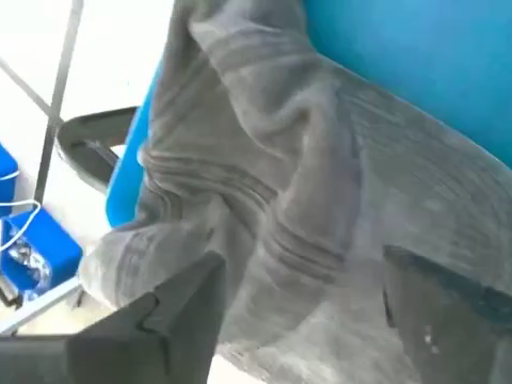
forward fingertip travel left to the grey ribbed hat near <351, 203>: 0.8 in
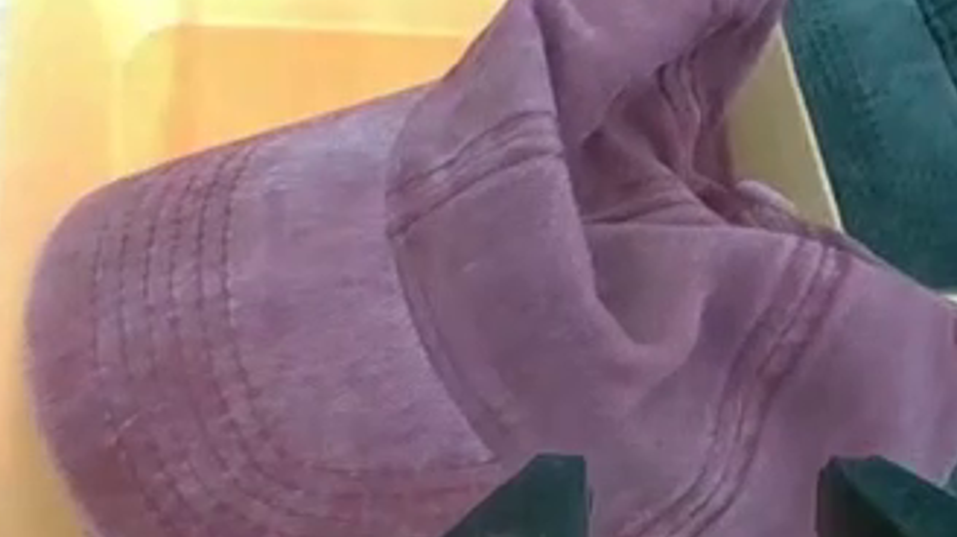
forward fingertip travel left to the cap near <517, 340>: 2.9 in
